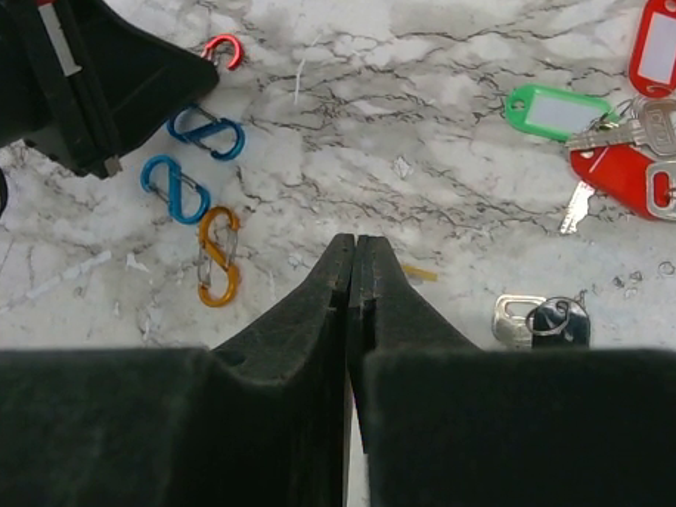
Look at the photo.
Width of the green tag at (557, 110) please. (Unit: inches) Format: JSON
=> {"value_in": 1}
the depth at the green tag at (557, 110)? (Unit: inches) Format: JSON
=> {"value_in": 10}
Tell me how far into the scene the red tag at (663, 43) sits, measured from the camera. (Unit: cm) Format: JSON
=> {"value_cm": 25}
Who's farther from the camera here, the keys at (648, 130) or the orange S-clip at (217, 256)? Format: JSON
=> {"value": "orange S-clip"}
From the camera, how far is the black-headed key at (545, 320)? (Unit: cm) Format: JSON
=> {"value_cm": 24}
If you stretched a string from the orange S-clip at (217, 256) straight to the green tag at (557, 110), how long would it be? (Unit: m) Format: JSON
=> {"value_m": 0.18}
